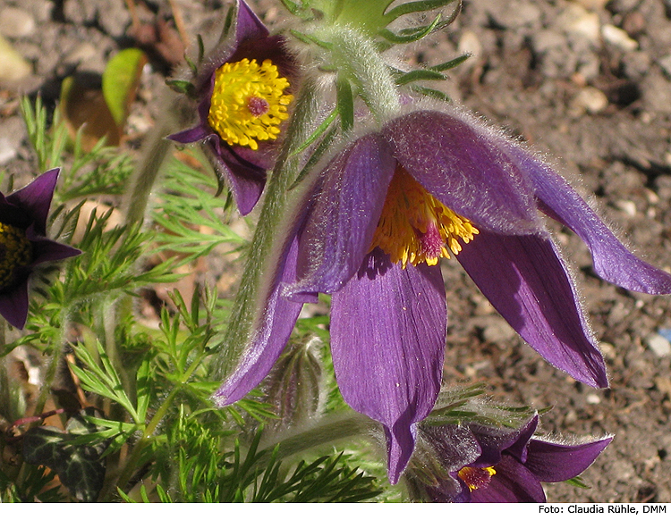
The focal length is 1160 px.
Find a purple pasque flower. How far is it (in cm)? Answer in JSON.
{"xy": [502, 462], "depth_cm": 21.4}
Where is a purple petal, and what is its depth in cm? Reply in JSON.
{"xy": [390, 350], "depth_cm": 19.9}
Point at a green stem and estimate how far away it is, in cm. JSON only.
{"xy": [271, 232], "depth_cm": 20.2}
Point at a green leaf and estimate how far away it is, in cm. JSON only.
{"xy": [67, 459], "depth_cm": 22.6}
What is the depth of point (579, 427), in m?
0.296
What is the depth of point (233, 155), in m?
0.232
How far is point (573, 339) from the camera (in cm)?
19.5
